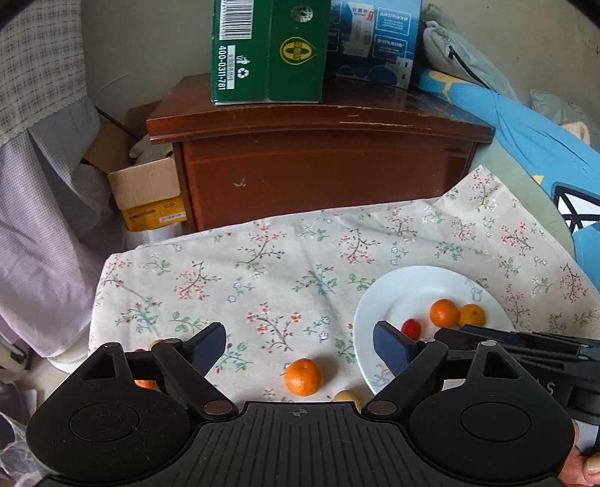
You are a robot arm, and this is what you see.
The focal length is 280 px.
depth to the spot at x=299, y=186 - 13.9 inches.
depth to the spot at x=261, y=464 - 1.6 inches.
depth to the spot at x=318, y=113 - 10.6 inches.
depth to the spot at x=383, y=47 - 15.9 inches.
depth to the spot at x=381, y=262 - 13.6 inches.
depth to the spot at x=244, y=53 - 8.3 inches.
